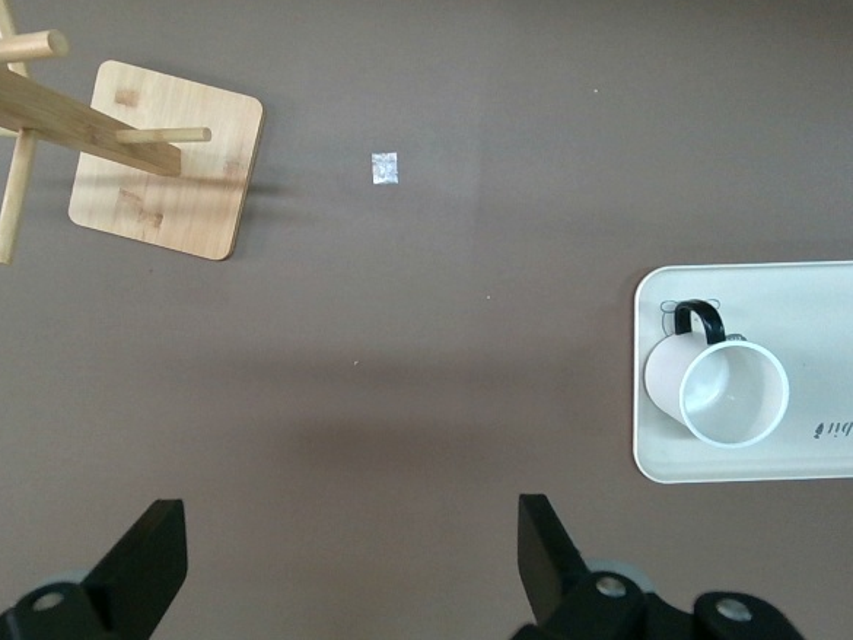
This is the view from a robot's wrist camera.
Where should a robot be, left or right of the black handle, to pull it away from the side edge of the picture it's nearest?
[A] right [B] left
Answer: B
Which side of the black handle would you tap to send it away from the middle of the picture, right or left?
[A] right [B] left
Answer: B
